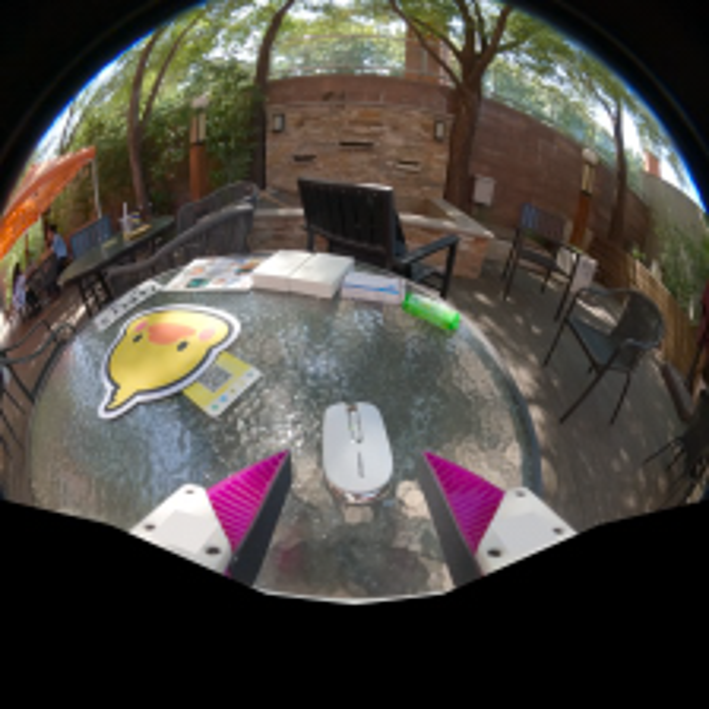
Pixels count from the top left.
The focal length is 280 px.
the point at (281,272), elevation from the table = 2.8 cm.
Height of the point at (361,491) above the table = 1.8 cm.
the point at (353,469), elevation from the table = 2.0 cm.
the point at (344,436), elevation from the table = 1.7 cm.
